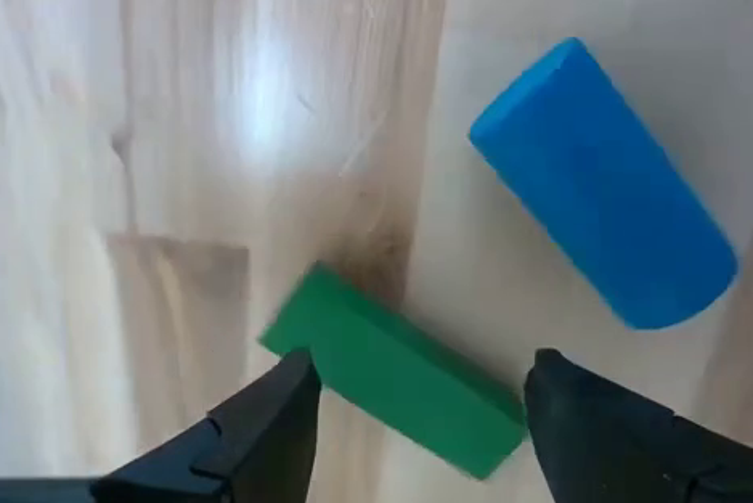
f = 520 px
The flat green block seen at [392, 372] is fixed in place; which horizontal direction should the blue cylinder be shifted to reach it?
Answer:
left
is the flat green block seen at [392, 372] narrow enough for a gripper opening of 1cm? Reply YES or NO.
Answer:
NO
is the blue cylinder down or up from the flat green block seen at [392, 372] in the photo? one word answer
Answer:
up
